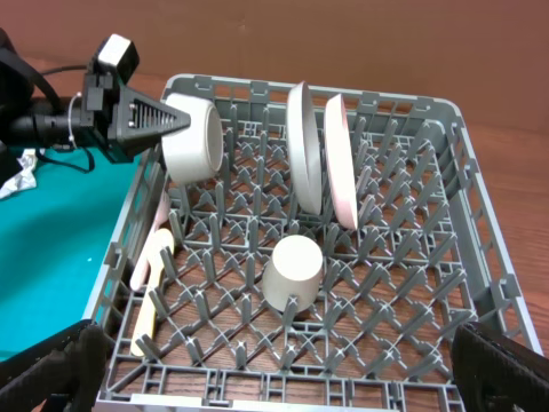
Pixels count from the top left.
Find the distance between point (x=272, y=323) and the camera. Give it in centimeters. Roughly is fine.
49 cm.
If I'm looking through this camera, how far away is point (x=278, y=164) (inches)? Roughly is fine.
25 in.
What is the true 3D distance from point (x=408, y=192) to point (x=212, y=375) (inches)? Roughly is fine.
16 in.
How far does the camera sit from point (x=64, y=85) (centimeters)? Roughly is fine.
74 cm.
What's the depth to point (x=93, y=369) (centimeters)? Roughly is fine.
9 cm.
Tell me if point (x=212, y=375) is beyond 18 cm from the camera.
Yes.
